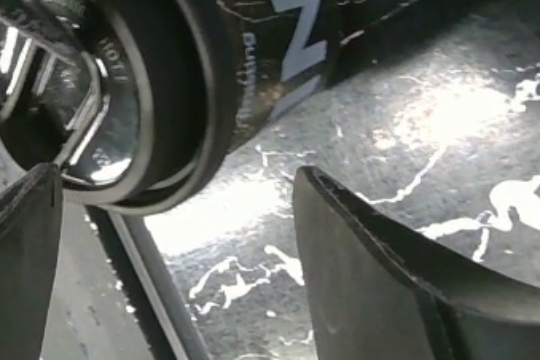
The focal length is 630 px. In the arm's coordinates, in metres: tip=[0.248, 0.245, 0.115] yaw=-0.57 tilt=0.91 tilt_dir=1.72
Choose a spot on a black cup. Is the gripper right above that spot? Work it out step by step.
Black cup: pixel (207, 29)
Going straight down, the gripper lands at: (215, 164)
Offset right in the picture ≈ 0.000 m
Offset up in the picture ≈ 0.035 m
Picture right, in the arm's axes = (cos(yaw), sin(yaw)) = (cos(-0.57), sin(-0.57)) = (0.842, -0.540)
Picture up, in the arm's axes = (-sin(yaw), cos(yaw)) = (0.540, 0.842)
Move = offset right * picture right + offset up * picture up = 0.000 * (0.842, -0.540) + 0.035 * (0.540, 0.842) = (0.019, 0.029) m
New position = tip + move = (0.248, 0.245) + (0.019, 0.029) = (0.267, 0.274) m
Length of the move = sqrt(0.019^2 + 0.029^2) = 0.035 m
Lined up (within 0.02 m)? 0.035 >= 0.02, so no
